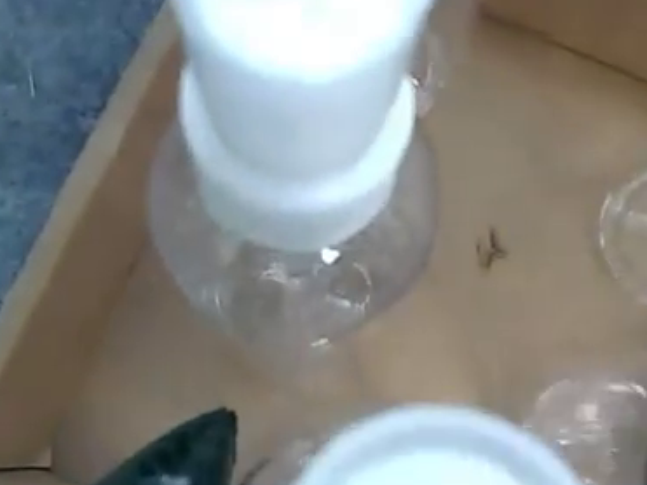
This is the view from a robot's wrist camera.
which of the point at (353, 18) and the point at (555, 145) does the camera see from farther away the point at (555, 145)
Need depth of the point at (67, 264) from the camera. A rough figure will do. about 0.16m
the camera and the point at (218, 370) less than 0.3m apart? yes
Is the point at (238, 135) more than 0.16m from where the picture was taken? no
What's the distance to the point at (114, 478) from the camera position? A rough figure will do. about 0.10m
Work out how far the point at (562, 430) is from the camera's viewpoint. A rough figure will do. about 0.18m
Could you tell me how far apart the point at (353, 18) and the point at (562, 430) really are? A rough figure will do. about 0.15m
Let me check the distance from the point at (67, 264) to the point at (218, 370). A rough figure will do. about 0.05m
